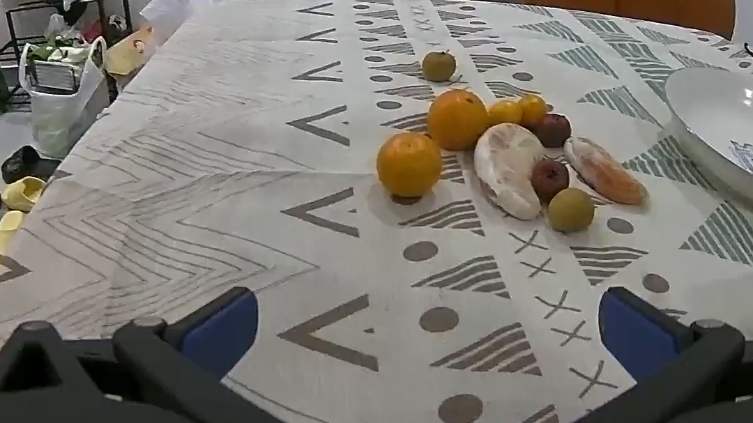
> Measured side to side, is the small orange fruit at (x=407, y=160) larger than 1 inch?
yep
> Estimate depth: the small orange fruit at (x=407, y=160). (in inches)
11.5
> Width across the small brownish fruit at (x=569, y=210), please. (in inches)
1.1
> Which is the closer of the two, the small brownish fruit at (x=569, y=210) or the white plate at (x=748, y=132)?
small brownish fruit
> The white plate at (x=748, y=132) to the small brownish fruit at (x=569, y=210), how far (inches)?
9.9
